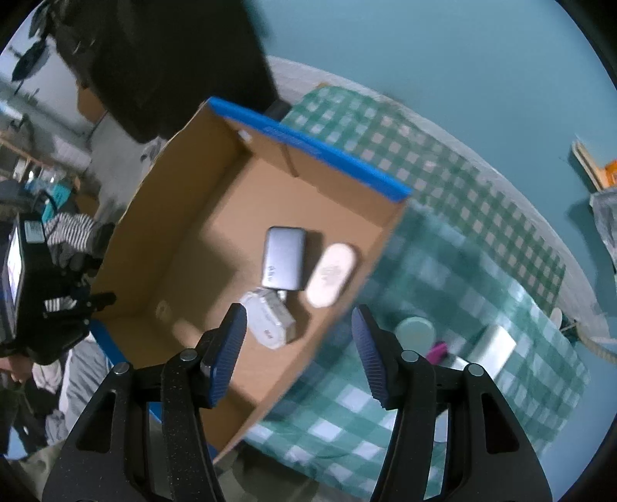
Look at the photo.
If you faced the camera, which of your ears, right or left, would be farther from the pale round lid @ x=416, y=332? right
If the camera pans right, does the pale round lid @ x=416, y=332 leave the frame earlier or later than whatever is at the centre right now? later
